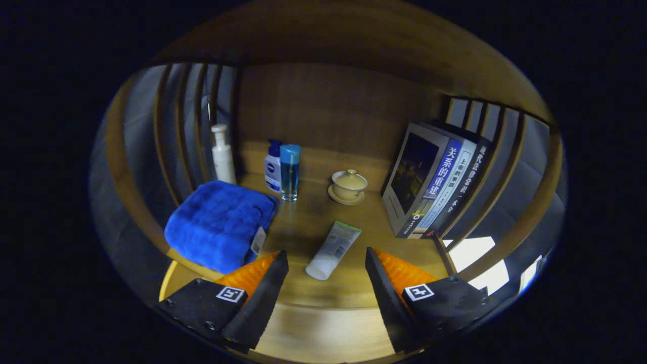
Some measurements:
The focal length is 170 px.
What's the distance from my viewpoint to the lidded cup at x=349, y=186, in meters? about 0.354 meters
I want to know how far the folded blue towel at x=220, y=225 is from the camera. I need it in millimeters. about 209 millimeters
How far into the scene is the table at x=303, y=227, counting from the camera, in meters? about 0.311 meters
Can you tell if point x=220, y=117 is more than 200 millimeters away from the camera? yes
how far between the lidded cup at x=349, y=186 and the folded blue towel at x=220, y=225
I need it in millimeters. about 265 millimeters
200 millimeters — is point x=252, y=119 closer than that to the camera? no
